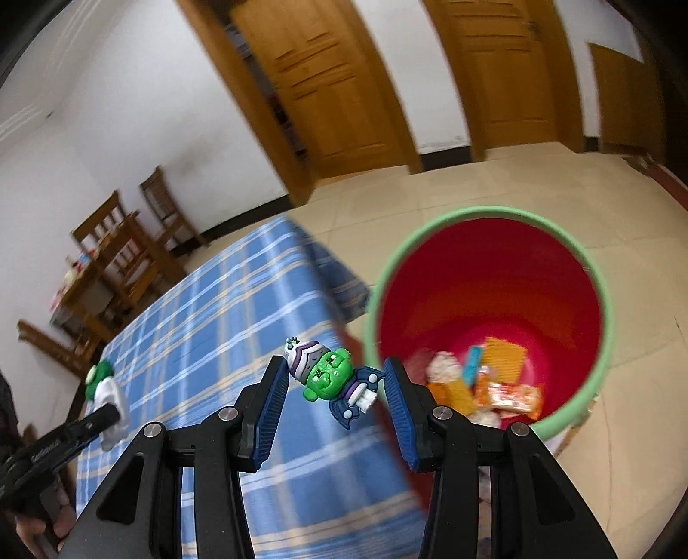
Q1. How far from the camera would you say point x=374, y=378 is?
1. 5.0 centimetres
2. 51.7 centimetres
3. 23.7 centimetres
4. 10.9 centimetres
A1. 4

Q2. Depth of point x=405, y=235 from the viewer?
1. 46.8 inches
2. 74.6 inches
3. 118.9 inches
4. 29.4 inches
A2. 1

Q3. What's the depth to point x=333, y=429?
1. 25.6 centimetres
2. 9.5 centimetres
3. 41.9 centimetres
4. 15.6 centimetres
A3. 4

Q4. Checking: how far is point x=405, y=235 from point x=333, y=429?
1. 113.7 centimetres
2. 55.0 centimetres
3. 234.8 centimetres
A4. 1

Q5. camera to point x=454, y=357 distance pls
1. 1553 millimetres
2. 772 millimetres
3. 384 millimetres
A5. 3

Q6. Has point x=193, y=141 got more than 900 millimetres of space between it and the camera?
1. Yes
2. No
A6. 1

